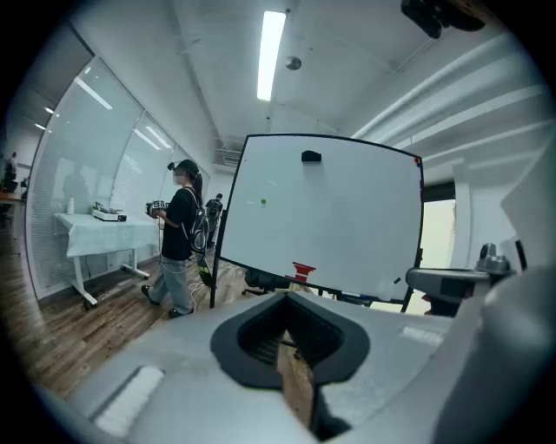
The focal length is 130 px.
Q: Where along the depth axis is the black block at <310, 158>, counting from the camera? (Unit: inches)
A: Seen from the camera, the black block at <310, 158> lies at a depth of 27.7in.
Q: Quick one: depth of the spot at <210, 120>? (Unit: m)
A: From where the picture was taken, the spot at <210, 120> is about 2.468m away.
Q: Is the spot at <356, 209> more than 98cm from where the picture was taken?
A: No
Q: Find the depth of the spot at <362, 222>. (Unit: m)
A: The distance from the camera to the spot at <362, 222> is 0.634m.
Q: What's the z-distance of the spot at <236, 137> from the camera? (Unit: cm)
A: The range from the camera to the spot at <236, 137> is 309.3cm.
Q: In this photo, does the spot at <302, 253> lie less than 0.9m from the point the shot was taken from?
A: Yes
